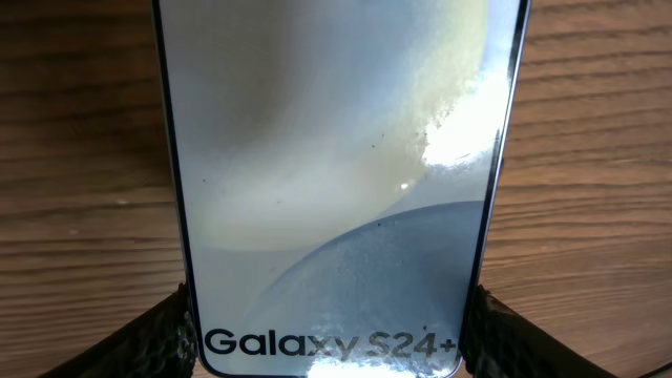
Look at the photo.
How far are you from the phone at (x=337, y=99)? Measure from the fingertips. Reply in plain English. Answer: The gap from the gripper tips to the phone at (x=337, y=99) is around 2 in.
